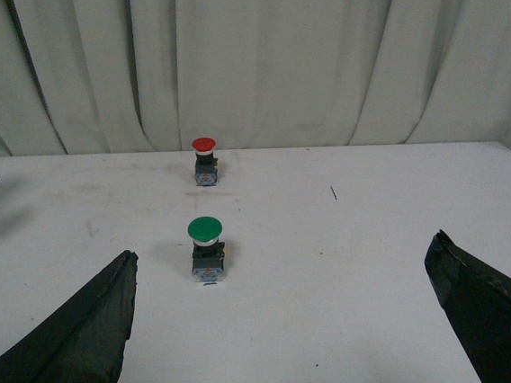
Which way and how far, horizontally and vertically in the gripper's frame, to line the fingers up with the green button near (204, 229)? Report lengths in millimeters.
Move 48 mm left and 186 mm down.

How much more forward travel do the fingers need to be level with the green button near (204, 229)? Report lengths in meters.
That'd be 0.237 m.

